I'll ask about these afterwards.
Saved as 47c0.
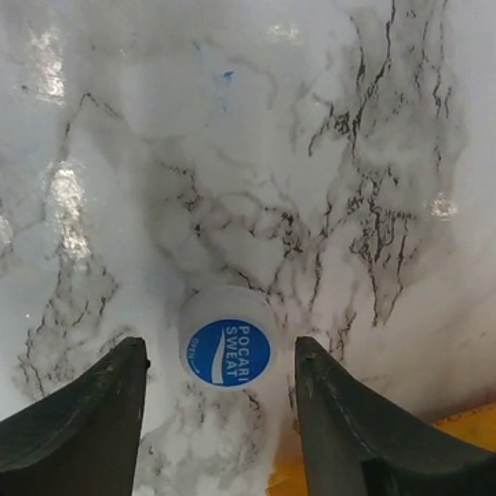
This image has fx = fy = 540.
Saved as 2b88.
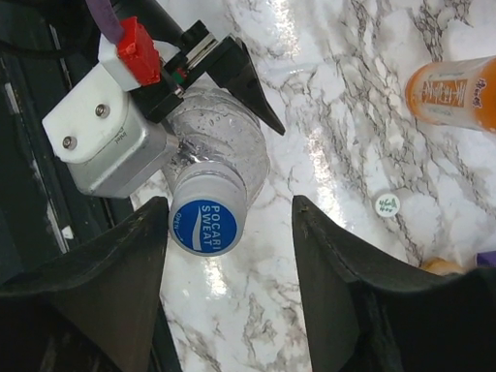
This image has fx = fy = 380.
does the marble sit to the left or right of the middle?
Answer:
Right
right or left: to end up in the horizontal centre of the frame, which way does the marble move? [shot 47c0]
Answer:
Left
